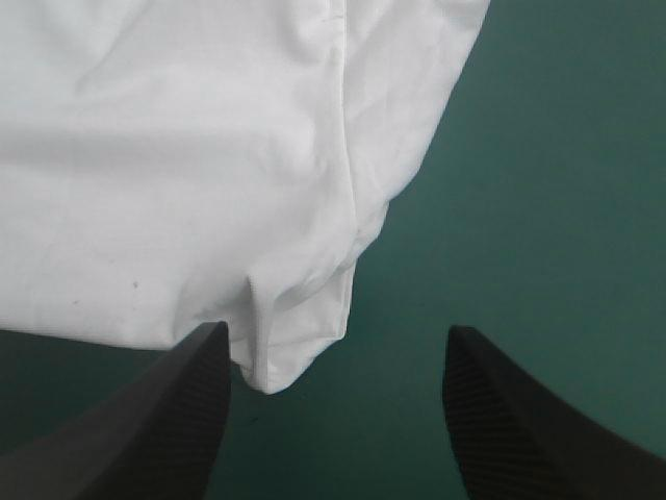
What is the projected distance from the fingertips to the T-shirt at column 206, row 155 along the approach direction, in metres? Digits only.
0.14
Need to know: does aligning with the T-shirt require a leftward move of the jaws?
Yes.
